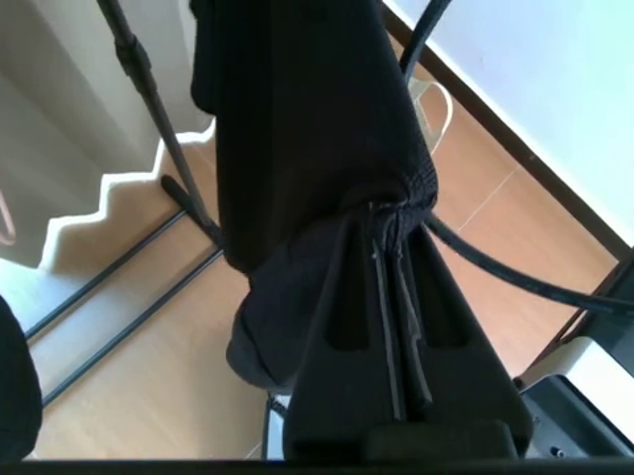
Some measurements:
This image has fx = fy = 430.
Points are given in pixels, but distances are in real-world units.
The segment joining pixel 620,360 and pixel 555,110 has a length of 109.6 cm.
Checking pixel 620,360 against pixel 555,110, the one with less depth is pixel 620,360.
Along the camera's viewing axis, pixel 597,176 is 128.8 cm out.
